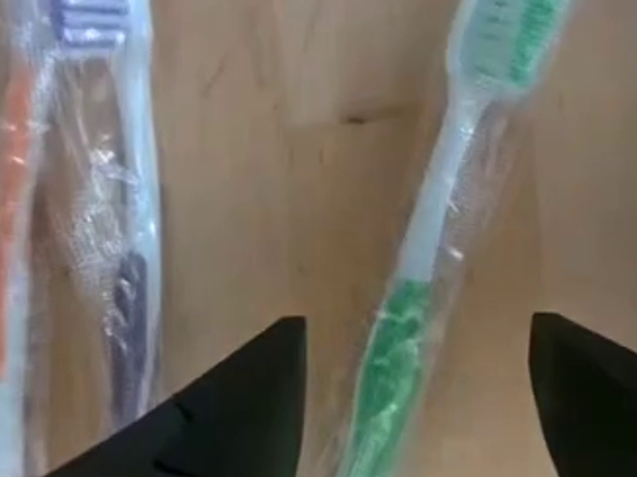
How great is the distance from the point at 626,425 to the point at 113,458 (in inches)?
2.28

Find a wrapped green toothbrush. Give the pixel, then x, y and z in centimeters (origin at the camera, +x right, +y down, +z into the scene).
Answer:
(431, 265), at (2.1, 0.5, 11.8)

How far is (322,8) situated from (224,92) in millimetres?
24

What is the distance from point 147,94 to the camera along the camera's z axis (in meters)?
0.123

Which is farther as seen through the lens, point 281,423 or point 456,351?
point 456,351

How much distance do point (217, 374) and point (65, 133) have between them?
0.068 meters

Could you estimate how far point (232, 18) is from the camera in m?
0.120

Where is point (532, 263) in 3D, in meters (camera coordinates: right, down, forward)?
(0.041, 0.005, 0.117)

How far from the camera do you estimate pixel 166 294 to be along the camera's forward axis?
129mm

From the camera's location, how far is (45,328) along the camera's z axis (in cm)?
13.4

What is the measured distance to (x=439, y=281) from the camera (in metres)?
0.119

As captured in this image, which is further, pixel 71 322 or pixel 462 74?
pixel 71 322

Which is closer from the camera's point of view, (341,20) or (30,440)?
(341,20)

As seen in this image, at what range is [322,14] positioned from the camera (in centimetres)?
11.7

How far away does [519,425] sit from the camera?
0.399 feet

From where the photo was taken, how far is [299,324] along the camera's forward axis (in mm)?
102

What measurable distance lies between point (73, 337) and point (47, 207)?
0.027m

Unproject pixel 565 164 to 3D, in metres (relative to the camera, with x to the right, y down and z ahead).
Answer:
(0.046, -0.014, 0.114)
